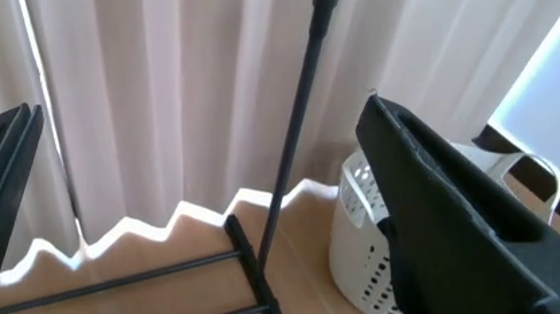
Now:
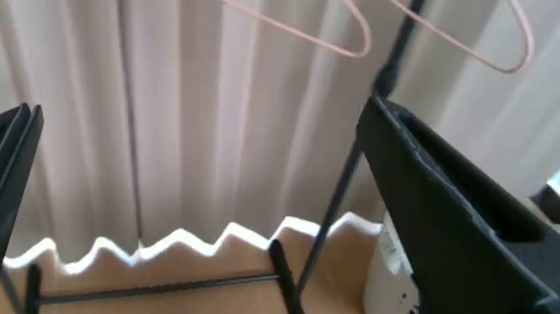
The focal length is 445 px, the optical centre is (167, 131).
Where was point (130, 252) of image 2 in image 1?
[73, 252]
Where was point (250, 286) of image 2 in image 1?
[210, 268]
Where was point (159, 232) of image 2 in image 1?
[102, 225]
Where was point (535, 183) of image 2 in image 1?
[476, 124]
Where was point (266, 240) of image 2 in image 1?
[221, 216]
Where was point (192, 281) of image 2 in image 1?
[147, 270]
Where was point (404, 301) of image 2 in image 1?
[373, 255]
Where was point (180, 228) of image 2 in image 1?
[126, 217]
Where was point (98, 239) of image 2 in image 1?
[34, 241]
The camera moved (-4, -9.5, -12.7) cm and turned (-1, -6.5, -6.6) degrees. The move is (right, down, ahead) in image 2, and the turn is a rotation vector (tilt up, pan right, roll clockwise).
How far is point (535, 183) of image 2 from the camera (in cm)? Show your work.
Same point in image 1: (476, 124)
Lens distortion: small
Corrected for the turn = (476, 124) rotated by (1, 6.5, 6.6) degrees = (556, 157)
Parallax in y = 157 - 183 = -26 px
Pixels from centre = 157 - 131 = 26 px
Depth = (focal length * move down - pixels from centre * move ahead) / parallax = (445 * (-9.5) - 26 * (-12.7)) / (-26) = (-4227.5 - (-330.2)) / (-26) = -3897.3 / (-26) = 149.9 cm
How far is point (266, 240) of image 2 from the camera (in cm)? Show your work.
Same point in image 1: (221, 216)
Lens distortion: small
Corrected for the turn = (221, 216) rotated by (1, 6.5, 6.6) degrees = (263, 218)
Parallax in y = 218 - 240 = -22 px
Pixels from centre = 218 - 131 = 87 px
Depth = (focal length * move down - pixels from centre * move ahead) / parallax = (445 * (-9.5) - 87 * (-12.7)) / (-22) = (-4227.5 - (-1104.9)) / (-22) = -3122.6 / (-22) = 141.9 cm
